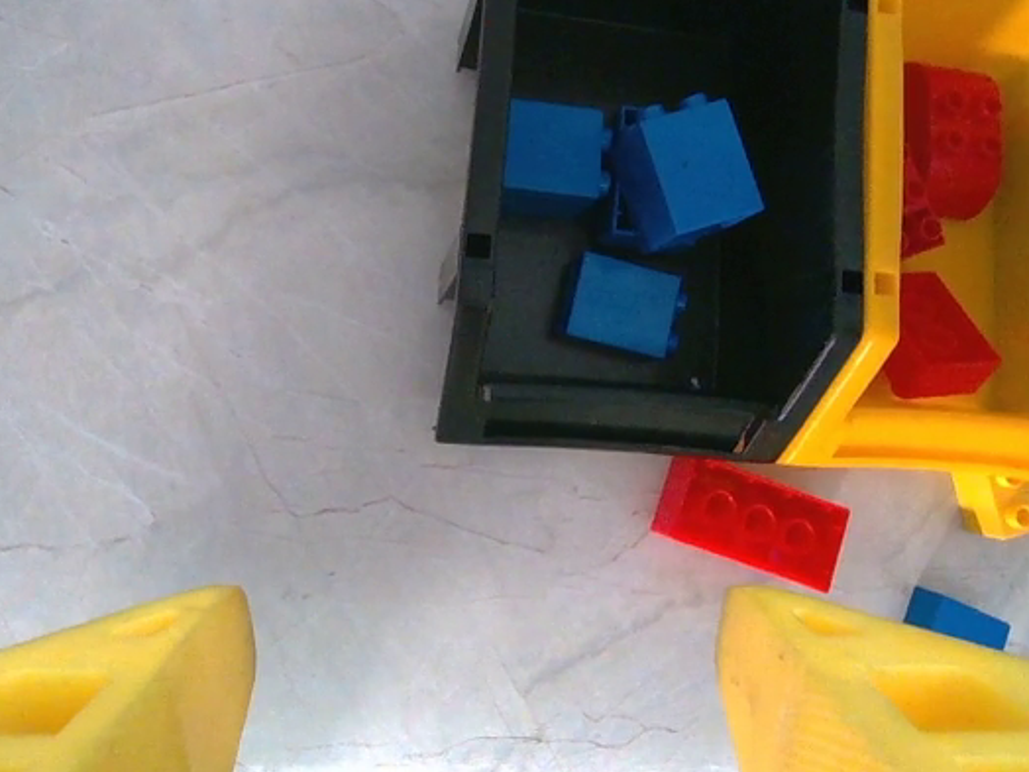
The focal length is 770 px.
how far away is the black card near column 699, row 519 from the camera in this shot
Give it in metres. I can't find the black card in this picture.
